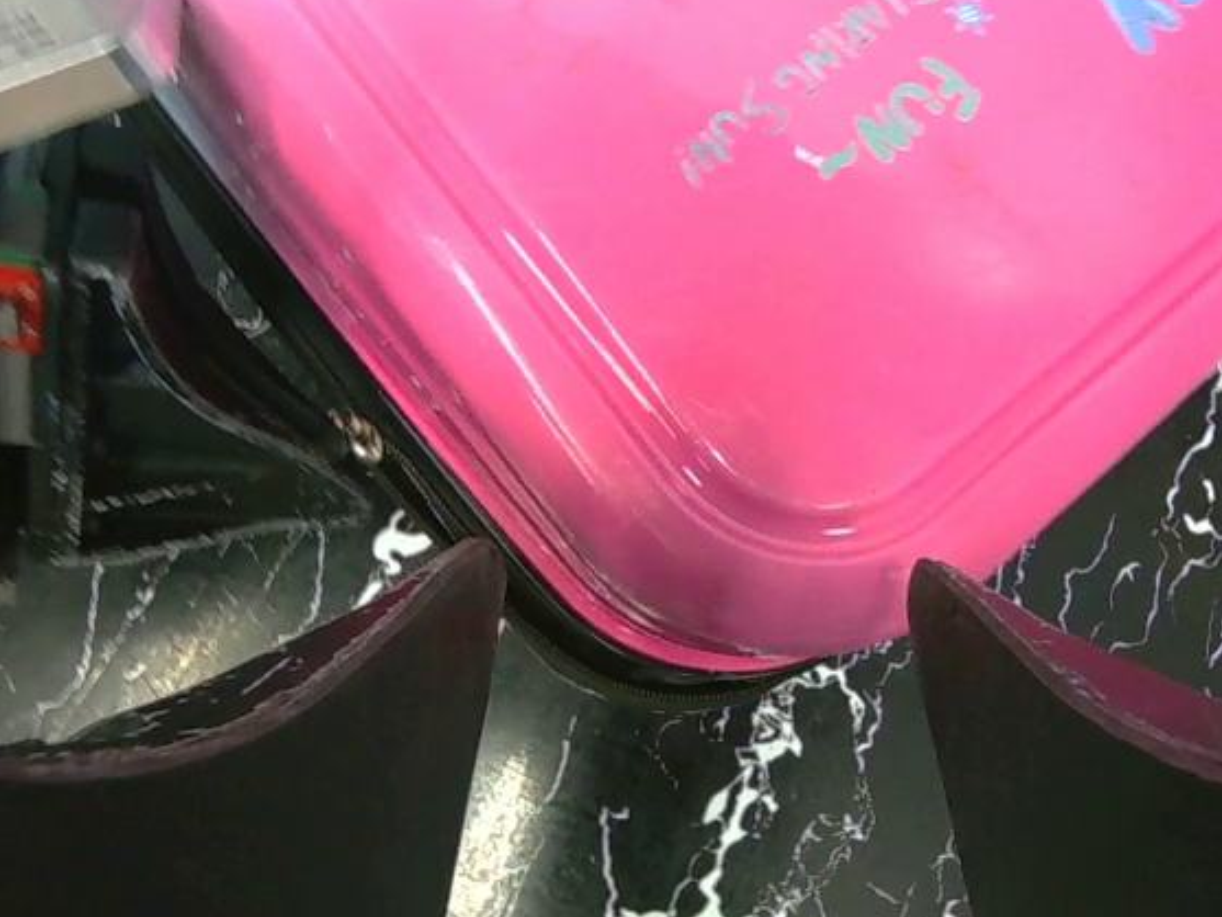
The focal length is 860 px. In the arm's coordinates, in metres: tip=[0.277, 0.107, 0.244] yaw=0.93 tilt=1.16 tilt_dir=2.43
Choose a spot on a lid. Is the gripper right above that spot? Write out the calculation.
Lid: at (775, 264)
Going straight down, the gripper lands at: (691, 589)
Error right in the image ≈ 0.014 m
Error up in the image ≈ 0.060 m
Image right, in the arm's axes = (cos(yaw), sin(yaw)) = (cos(0.93), sin(0.93)) = (0.598, 0.802)
Image up, in the arm's axes = (-sin(yaw), cos(yaw)) = (-0.802, 0.598)
Move = error right × image right + error up × image up = 0.014 × (0.598, 0.802) + 0.060 × (-0.802, 0.598) = (-0.040, 0.047) m
New position = tip + move = (0.277, 0.107) + (-0.040, 0.047) = (0.237, 0.154) m
Distance to move = √((-0.040)² + 0.047²) = 0.062 m
Lined up (within 0.02 m)? 0.062 ≥ 0.02, so no
